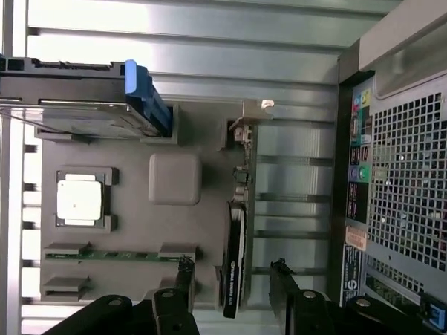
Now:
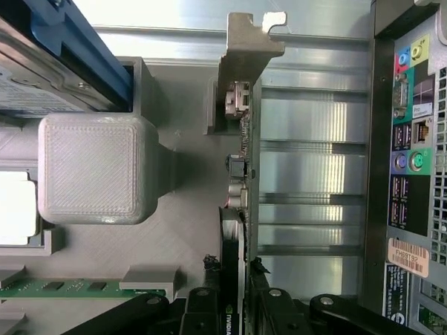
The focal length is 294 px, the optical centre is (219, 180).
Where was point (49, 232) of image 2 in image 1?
[109, 217]
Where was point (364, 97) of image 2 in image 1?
[332, 125]
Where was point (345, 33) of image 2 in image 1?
[319, 78]
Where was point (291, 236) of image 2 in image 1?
[278, 224]
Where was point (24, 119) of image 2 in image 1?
[91, 138]
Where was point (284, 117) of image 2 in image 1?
[274, 139]
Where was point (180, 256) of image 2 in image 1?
[198, 237]
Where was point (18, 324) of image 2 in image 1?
[84, 282]
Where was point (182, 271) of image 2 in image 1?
[199, 247]
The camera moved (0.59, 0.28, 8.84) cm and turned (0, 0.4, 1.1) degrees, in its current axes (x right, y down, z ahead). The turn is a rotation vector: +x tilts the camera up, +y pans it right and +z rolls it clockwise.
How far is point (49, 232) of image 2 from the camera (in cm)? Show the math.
Match in image 1: (109, 217)
Lens distortion: small
With the camera's turn undone = (109, 217) rotated by (0, -0.4, -1.1) degrees = (107, 219)
Disparity in x = 107 - 49 = 58 px
Pixels from centre = 107 - 219 = -112 px
Depth = (focal length * move right - pixels from centre * move ahead) / disparity = (294 * 0.59 - (-112) * 8.84) / 58 = (173.46 - (-990.08)) / 58 = 1163.54 / 58 = 20.1 cm
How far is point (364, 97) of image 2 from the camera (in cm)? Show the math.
Match in image 1: (332, 125)
Lens distortion: small
With the camera's turn undone = (332, 125) rotated by (0, -0.4, -1.1) degrees = (329, 123)
Disparity in x = 329 - 364 = -35 px
Pixels from centre = 329 - 219 = 110 px
Depth = (focal length * move right - pixels from centre * move ahead) / disparity = (294 * 0.59 - 110 * 8.84) / (-35) = (173.46 - 972.4) / (-35) = -798.94 / (-35) = 22.8 cm
